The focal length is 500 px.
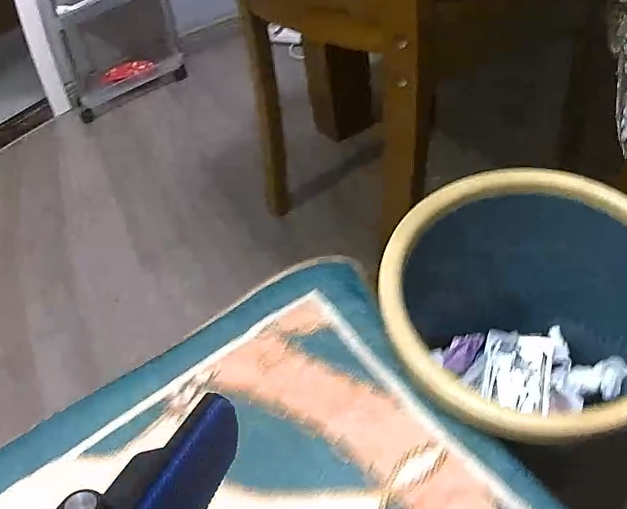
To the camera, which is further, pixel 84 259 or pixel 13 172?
pixel 13 172

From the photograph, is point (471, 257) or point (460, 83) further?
point (460, 83)

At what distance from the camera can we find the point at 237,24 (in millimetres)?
1576

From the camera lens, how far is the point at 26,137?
1375mm

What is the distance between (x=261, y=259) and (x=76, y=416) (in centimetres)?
46.9

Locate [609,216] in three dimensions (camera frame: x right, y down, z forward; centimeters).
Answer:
(26.9, -3.6, 39.7)

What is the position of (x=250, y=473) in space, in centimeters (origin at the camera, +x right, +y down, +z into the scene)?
(-4.9, 14.8, 31.9)

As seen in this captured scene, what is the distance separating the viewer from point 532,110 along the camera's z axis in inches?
39.38

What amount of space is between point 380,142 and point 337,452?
0.768 m

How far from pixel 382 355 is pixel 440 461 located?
0.298 ft

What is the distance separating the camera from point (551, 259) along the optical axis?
1.549 ft

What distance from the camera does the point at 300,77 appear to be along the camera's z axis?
1.258 meters

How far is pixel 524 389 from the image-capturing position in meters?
0.425

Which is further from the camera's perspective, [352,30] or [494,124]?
[494,124]

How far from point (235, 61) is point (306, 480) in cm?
134.7

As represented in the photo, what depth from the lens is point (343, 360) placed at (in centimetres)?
36.1

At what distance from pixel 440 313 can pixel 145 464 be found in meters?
0.430

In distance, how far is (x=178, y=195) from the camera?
0.972m

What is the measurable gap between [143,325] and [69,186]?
0.545 m

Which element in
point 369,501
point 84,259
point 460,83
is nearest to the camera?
point 369,501

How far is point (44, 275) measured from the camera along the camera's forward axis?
88.4 cm

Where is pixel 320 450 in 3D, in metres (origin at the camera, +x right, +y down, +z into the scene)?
(0.000, 0.132, 0.319)

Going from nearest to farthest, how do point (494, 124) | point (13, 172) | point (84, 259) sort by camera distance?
point (84, 259) < point (494, 124) < point (13, 172)
